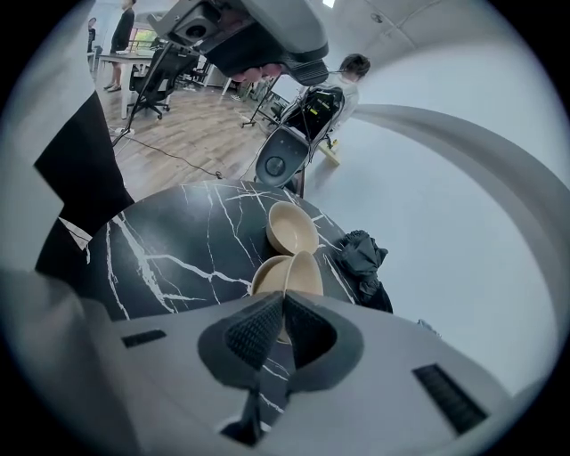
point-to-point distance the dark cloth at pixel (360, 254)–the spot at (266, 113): 3.916 meters.
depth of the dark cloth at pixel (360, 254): 0.336 meters.
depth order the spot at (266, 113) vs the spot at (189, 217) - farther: The spot at (266, 113).
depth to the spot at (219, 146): 1.484 meters.
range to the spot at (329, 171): 1.497 meters.
